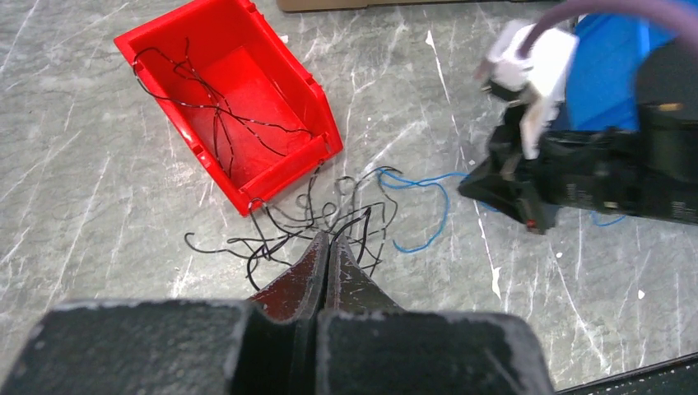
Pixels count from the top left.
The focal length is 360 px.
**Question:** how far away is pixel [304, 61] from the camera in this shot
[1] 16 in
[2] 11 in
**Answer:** 1

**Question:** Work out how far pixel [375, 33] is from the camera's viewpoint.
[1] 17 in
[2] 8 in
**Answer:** 1

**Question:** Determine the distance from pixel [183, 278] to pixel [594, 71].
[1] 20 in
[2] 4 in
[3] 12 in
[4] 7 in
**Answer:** 1

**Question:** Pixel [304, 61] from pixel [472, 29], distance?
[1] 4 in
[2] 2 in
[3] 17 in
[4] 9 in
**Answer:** 4

